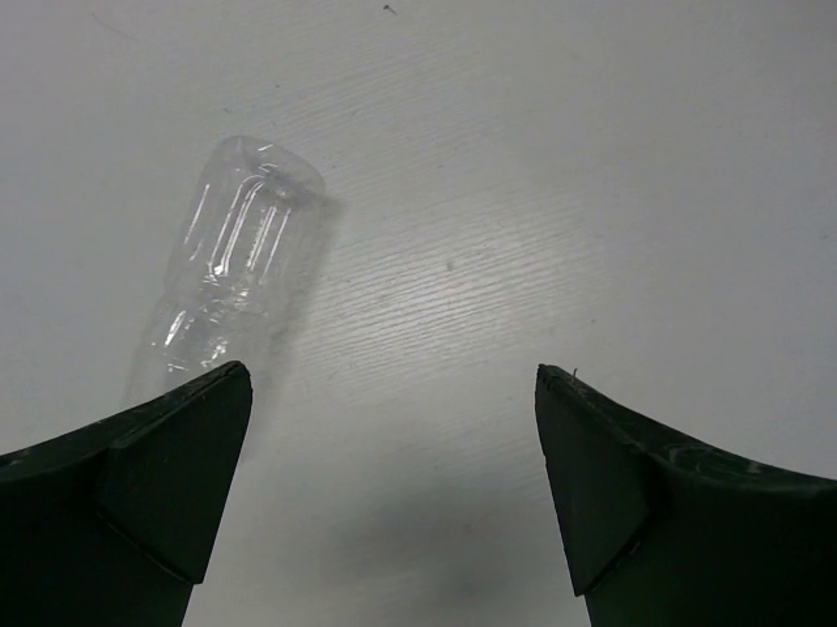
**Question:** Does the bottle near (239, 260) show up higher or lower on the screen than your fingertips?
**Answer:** higher

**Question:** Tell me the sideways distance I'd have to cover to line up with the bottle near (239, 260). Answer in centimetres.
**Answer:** left 10.0 cm

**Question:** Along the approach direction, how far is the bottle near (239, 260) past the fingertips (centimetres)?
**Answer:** roughly 14.6 cm

